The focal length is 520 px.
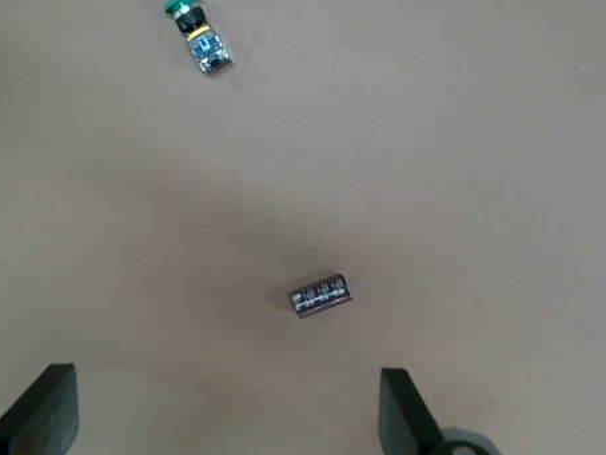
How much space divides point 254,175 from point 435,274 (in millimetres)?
230

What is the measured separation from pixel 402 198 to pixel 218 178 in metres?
0.20

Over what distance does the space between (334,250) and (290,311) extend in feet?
0.28

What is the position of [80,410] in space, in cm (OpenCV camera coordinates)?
(-26.2, 21.5, 60.3)

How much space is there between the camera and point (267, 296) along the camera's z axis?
586 mm

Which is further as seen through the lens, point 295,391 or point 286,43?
point 295,391

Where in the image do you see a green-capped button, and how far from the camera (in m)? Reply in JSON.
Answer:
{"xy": [194, 31], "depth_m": 0.492}

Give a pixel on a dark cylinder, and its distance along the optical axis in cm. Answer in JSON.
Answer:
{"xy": [321, 295], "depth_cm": 56.5}

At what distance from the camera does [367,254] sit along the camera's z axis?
581mm

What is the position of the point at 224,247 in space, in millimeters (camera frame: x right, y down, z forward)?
(-87, 22, 571)

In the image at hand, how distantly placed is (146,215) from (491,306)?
15.72 inches

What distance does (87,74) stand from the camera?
1.713 ft

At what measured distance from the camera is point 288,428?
62.1 centimetres

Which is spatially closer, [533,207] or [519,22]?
[519,22]

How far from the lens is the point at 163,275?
1.884 ft

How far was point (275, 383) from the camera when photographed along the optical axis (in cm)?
60.9

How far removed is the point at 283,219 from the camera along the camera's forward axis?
568 mm

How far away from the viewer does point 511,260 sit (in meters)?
0.59

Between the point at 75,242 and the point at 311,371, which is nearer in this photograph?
the point at 75,242
